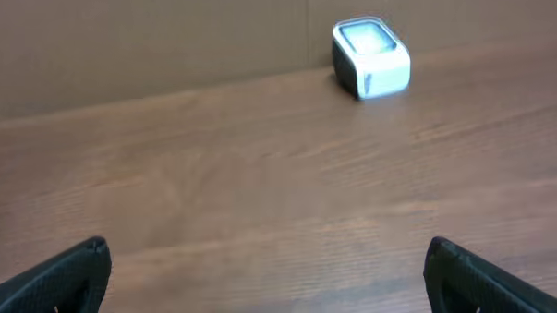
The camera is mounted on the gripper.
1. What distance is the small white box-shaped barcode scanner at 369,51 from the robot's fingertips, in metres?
0.437 m.
